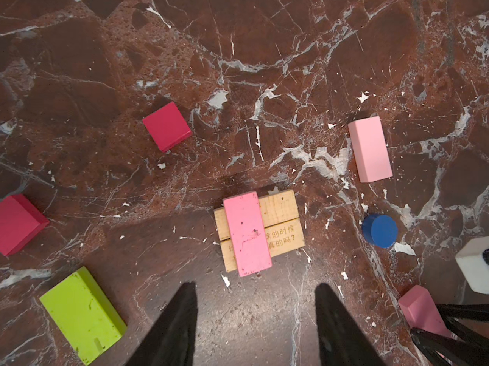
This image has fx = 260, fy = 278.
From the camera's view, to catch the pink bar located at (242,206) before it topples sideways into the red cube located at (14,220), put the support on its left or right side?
left
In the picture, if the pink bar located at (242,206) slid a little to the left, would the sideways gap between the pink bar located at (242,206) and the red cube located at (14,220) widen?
no
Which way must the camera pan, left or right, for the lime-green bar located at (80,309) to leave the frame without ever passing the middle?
right
